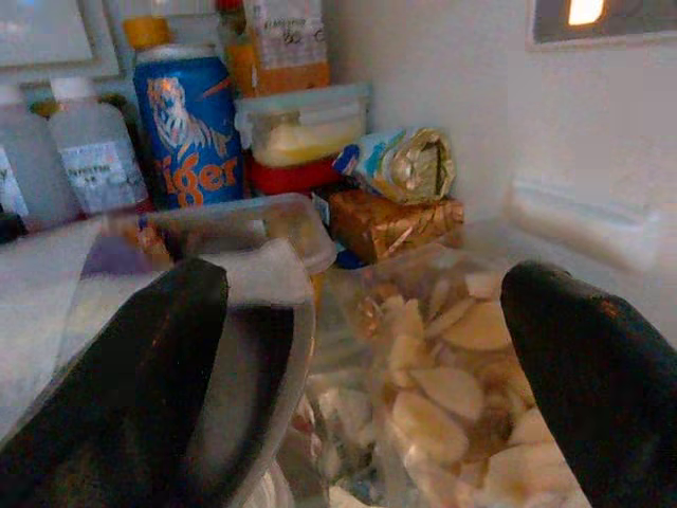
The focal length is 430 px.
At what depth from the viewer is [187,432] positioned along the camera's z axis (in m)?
0.075

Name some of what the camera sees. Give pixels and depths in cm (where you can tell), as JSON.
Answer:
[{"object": "lidded clear container", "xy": [249, 238]}, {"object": "blue Tiger can", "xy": [190, 127], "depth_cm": 28.3}]

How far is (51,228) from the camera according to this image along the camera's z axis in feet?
0.897

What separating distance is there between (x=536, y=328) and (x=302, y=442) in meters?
0.214

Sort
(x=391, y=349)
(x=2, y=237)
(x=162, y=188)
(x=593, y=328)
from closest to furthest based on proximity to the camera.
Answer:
(x=593, y=328)
(x=391, y=349)
(x=2, y=237)
(x=162, y=188)

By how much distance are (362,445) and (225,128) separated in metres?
0.223

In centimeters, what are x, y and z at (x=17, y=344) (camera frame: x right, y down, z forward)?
(-6.8, 2.0, 9.1)

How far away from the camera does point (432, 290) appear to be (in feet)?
0.629

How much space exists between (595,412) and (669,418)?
0.043ft

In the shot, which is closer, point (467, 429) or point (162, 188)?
point (467, 429)

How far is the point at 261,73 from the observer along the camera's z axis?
0.297 metres

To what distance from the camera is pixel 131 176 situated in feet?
0.952

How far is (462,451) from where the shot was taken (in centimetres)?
13.1

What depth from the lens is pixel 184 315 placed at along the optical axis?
0.234 ft

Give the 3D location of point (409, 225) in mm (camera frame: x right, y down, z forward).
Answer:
(42, -13, 245)

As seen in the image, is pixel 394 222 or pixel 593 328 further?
pixel 394 222

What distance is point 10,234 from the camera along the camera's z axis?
0.237m

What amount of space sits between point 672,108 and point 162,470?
0.180 metres
